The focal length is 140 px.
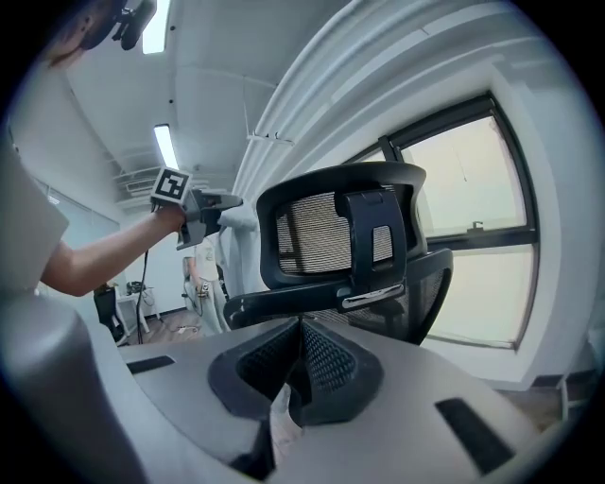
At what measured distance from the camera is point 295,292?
0.206m

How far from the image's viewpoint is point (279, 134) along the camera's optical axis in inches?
41.93

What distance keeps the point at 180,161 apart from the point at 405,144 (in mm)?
3781

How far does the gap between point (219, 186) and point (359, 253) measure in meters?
3.994

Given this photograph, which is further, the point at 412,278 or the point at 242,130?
the point at 242,130

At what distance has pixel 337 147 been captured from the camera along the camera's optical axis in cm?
104.6

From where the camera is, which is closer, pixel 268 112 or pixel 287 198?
pixel 287 198

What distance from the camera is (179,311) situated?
2.678m

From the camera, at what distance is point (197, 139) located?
1.913 meters

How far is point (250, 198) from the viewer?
7.951 feet

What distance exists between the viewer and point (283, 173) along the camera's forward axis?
5.796 ft

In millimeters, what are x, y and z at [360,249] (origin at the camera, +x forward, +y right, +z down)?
(155, 67, 6)

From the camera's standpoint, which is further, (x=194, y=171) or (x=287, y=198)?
(x=194, y=171)

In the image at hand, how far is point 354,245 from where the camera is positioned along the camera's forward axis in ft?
0.510

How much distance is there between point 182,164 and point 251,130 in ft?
5.731

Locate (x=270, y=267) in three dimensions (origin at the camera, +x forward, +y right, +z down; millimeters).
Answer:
(246, -55, 43)

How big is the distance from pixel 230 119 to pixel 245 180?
52.05 inches

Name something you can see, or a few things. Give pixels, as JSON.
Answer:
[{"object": "garment", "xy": [232, 260]}]
